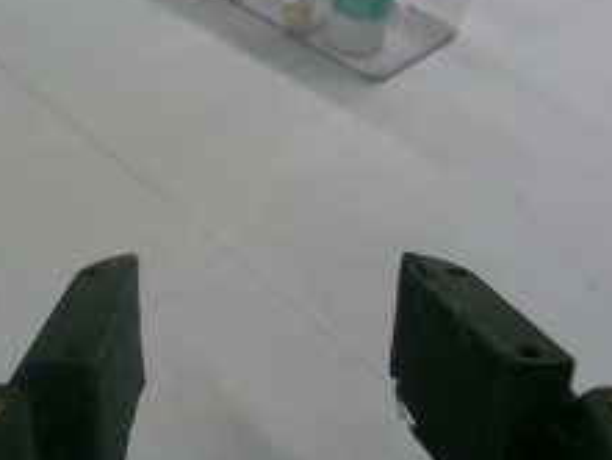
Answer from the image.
**Calculate the distance from the point at (372,264) to the point at (261,245). Measure in mm. Digits only.**
34

**Calculate the distance from the point at (67,95) to the point at (580,286). Measure in mm. Digits only.**
189

**Calculate the distance from the point at (422,317) to the point at (358,139). Measure in mm. Digits only.**
139

**What distance separates the point at (372,264) from the camera? Measure in mm. Digits only.**
187

